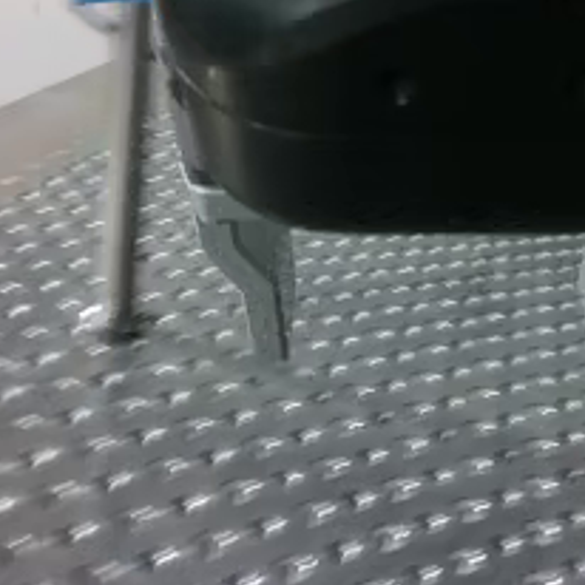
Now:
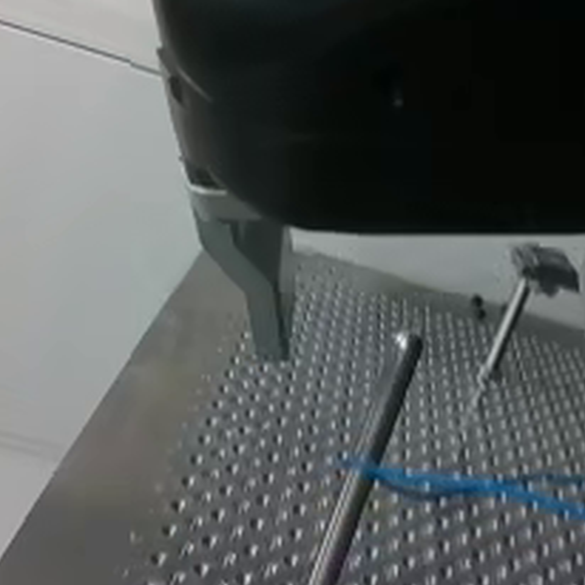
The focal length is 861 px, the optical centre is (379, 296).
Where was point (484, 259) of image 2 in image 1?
hidden
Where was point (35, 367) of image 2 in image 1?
hidden
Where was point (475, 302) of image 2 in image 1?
hidden
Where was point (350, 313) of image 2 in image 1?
hidden
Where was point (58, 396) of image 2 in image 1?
hidden
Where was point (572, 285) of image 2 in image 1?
out of view
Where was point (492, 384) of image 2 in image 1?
hidden
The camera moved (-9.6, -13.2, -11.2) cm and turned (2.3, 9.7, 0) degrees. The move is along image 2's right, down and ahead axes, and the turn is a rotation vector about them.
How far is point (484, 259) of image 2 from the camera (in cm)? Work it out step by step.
Same point in image 1: hidden, so can't triangulate
Depth by eye ≈ 127.5 cm
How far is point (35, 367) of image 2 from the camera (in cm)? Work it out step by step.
Same point in image 1: hidden, so can't triangulate
Depth by eye ≈ 139.7 cm
